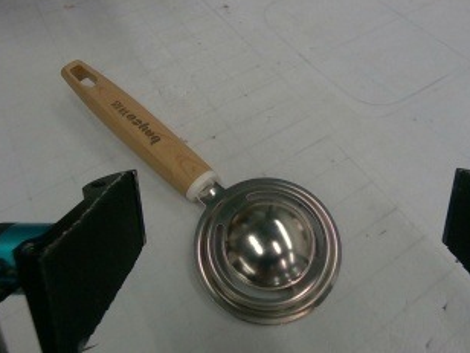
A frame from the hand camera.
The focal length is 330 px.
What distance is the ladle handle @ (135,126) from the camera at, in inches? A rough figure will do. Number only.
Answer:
7
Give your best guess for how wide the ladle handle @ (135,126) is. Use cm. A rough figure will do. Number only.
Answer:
2
